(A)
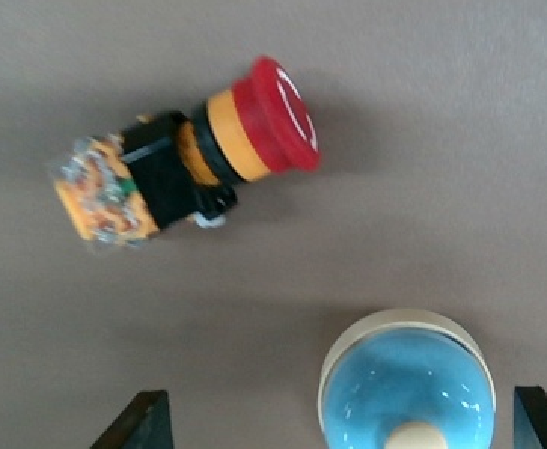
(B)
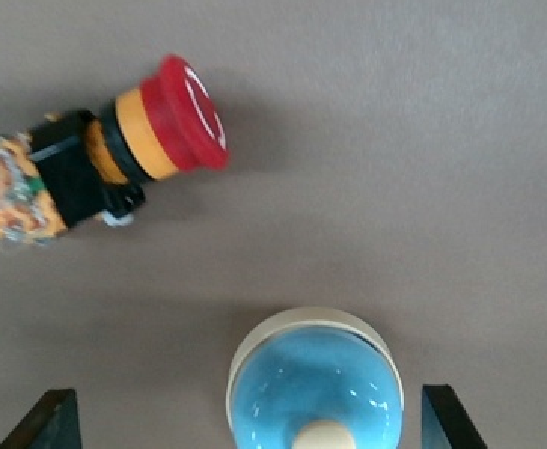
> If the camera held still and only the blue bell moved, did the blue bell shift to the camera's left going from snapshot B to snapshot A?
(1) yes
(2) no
(2) no
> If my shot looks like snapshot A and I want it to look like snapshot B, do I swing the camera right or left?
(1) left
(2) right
(2) right
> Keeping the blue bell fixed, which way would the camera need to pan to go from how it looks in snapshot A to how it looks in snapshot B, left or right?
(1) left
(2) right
(2) right
